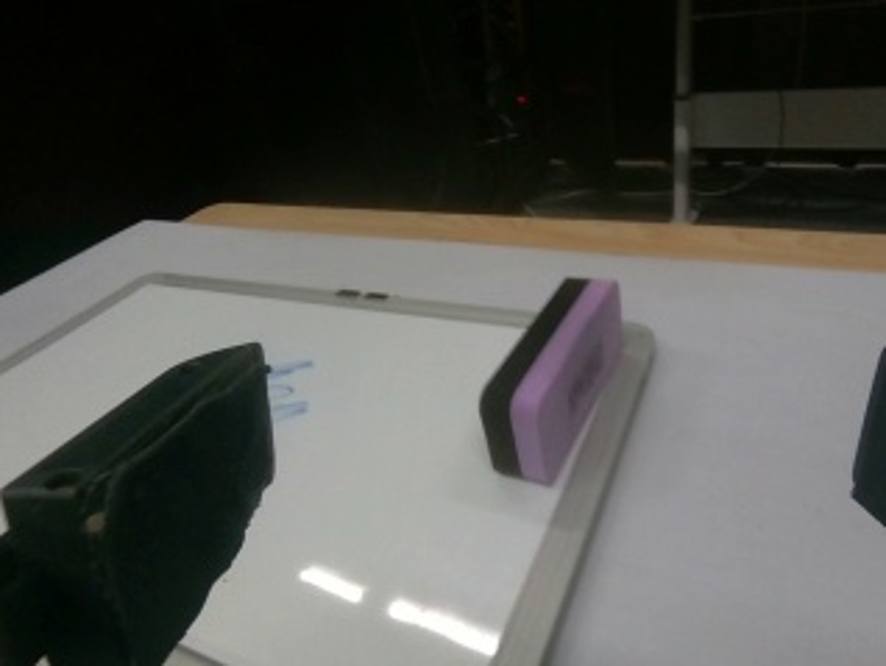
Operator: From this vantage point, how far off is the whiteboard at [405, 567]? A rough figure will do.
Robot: 25 centimeters
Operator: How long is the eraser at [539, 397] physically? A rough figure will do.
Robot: 11 centimeters
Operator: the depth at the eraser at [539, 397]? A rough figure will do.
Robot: 25 centimeters
